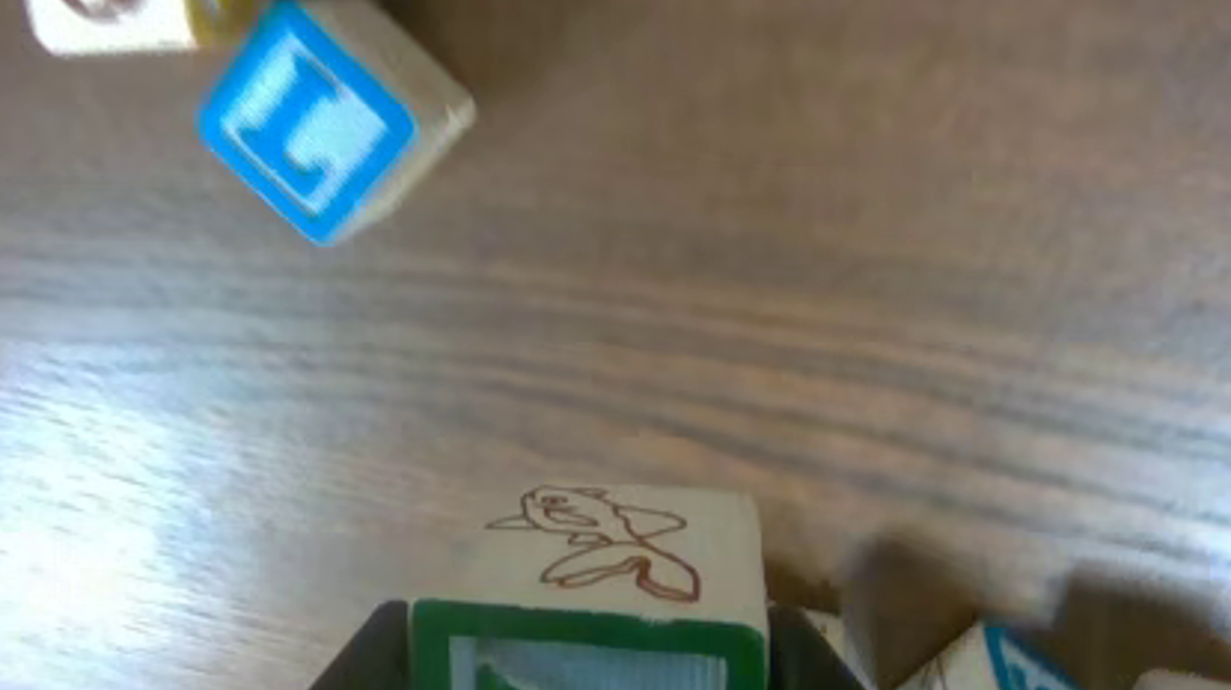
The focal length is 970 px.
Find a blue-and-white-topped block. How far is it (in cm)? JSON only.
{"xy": [337, 111], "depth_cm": 15.9}
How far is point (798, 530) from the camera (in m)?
0.198
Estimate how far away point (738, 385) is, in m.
0.191
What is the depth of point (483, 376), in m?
0.203
